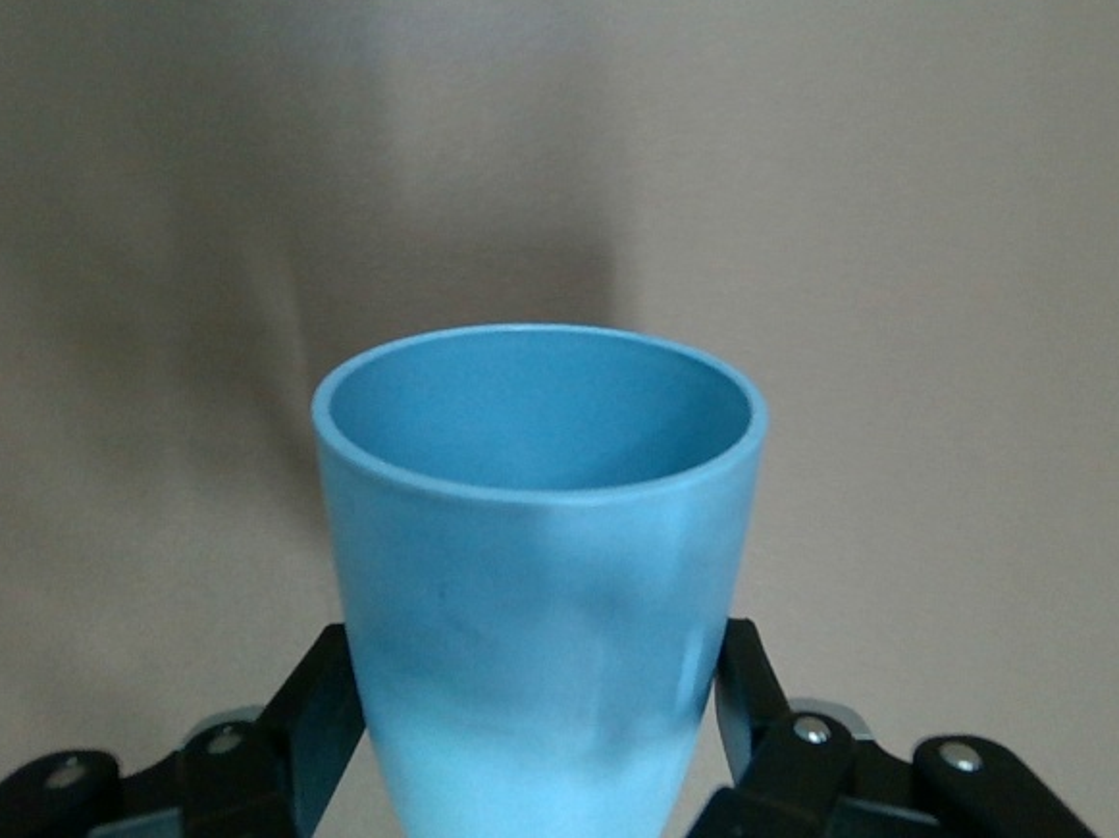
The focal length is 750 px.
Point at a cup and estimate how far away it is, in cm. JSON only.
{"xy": [528, 617], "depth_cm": 11.0}
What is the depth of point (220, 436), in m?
0.179
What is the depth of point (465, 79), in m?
0.174
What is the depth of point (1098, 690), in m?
0.246
